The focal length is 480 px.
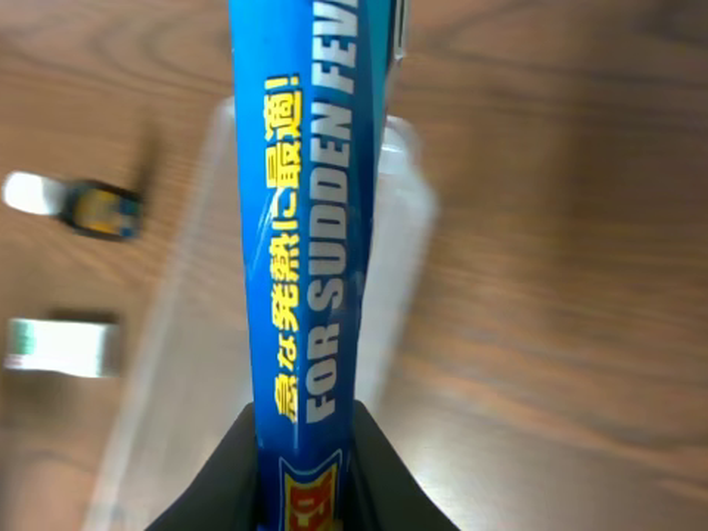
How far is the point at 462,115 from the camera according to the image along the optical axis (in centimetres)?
33.8

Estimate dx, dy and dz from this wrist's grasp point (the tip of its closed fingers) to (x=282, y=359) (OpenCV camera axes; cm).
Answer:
(0.1, -2.2, -3.1)

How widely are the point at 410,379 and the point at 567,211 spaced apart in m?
0.145

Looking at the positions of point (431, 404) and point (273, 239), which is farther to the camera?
point (431, 404)

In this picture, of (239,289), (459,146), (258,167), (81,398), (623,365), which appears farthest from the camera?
(81,398)

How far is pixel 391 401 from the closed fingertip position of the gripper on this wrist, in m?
0.248

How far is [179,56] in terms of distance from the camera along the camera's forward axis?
454 millimetres

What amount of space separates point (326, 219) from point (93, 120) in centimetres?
54.1

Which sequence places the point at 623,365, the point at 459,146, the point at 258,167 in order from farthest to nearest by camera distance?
the point at 459,146 → the point at 623,365 → the point at 258,167

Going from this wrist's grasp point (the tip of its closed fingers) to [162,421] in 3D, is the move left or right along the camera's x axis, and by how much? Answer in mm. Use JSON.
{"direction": "left", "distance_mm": 159}

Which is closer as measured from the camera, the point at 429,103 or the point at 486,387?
the point at 486,387

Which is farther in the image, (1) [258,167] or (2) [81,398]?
(2) [81,398]

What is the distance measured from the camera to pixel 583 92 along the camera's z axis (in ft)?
1.016

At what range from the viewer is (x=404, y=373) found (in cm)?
33.2

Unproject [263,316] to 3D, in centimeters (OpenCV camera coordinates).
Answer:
(-1.2, 0.7, 6.3)

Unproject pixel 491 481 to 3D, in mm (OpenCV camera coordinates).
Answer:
(84, 133, 303)

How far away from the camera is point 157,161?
44.9 centimetres

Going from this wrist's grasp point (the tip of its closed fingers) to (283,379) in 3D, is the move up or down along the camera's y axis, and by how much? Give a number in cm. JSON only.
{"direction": "up", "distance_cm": 1.9}

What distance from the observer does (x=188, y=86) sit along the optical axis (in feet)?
1.456

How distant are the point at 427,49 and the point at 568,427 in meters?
0.268

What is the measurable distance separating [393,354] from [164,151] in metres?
0.293

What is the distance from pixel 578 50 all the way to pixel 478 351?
0.199 m

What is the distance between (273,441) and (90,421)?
471mm

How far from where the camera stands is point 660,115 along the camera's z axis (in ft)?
0.959

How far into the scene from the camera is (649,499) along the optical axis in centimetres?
27.3

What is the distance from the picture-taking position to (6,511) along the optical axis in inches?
18.91

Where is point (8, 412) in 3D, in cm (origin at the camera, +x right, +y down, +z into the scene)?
(-39.0, 16.6, 49.9)
